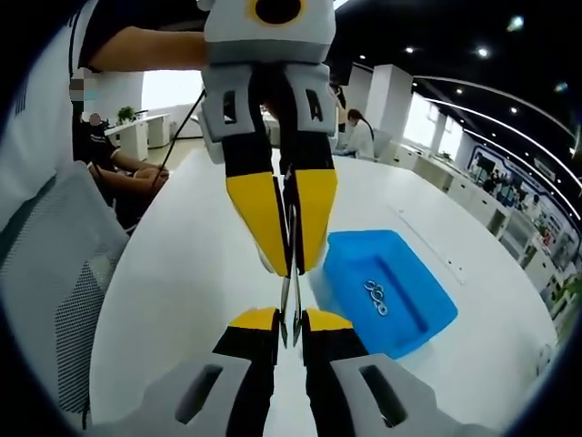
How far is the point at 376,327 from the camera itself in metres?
0.142

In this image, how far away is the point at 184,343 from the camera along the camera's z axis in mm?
137

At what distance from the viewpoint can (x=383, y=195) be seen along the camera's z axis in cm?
53.0

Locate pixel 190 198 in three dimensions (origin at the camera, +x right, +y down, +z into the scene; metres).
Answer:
(-0.209, -0.050, 0.352)

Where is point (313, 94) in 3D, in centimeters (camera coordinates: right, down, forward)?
(1.2, -7.6, 9.5)

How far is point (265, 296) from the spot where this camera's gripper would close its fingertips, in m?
0.091

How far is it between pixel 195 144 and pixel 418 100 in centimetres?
560.3

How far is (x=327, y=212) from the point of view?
0.088 meters

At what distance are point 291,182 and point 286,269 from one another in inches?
1.57

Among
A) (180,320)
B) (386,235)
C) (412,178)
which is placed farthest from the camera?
(412,178)

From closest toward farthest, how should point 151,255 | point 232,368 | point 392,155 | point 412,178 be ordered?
point 232,368 < point 151,255 < point 412,178 < point 392,155

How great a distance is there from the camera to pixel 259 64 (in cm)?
9.0

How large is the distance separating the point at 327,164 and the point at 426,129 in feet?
19.151

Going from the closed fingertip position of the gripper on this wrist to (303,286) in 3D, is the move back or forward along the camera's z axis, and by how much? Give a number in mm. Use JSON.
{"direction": "forward", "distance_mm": 102}

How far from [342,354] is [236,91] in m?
0.137

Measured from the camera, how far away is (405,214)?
449 mm

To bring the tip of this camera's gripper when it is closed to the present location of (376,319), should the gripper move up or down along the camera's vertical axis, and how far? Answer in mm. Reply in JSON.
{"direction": "down", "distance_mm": 25}

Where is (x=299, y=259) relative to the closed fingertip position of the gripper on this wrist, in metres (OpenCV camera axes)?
(-0.001, -0.045, -0.037)

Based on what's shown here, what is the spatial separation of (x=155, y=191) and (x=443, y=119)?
6.607 metres

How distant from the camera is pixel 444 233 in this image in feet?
1.324

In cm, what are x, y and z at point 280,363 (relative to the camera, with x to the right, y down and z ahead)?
(-1.1, 13.0, 14.3)

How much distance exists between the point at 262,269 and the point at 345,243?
0.374 feet

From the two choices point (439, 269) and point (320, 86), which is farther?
point (439, 269)

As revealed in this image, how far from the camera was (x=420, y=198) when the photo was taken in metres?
0.587

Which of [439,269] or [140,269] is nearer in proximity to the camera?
[140,269]

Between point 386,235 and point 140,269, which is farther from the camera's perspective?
point 386,235

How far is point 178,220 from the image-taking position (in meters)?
0.287
